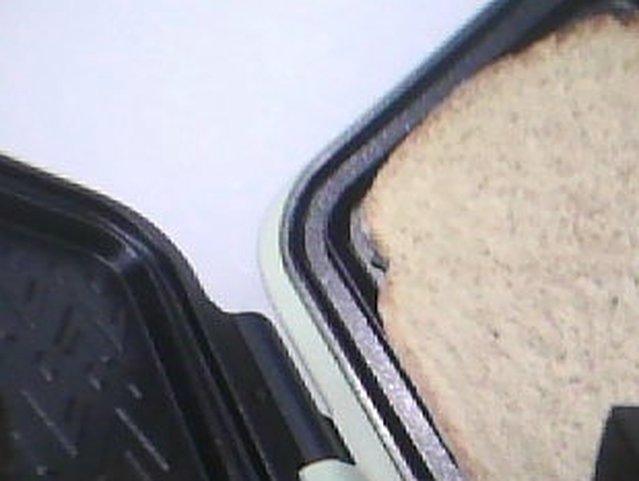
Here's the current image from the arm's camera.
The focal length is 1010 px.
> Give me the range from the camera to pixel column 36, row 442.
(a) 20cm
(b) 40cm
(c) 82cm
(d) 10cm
(a)
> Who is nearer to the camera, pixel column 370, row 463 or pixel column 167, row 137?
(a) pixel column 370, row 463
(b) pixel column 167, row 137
(a)
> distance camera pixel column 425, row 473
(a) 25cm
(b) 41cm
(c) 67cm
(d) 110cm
(a)
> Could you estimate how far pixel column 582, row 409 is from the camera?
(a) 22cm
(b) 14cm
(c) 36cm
(a)
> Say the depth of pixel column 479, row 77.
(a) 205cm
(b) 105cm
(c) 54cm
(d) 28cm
(d)
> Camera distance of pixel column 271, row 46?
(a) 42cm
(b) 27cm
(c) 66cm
(a)
